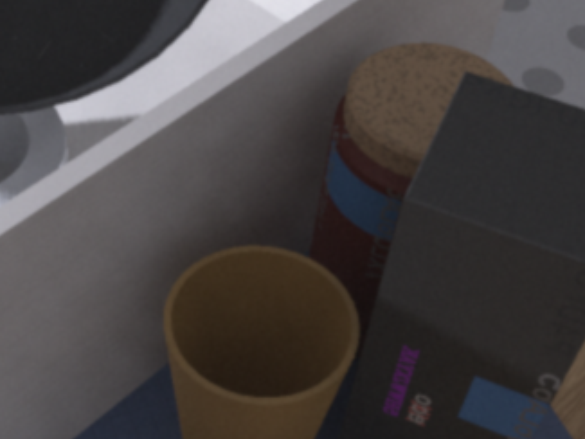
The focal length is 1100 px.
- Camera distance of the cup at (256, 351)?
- 51.1cm
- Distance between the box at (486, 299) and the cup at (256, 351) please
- 15.5cm
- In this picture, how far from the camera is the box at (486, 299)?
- 38.6cm
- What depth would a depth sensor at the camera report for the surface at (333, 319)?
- 46.7cm
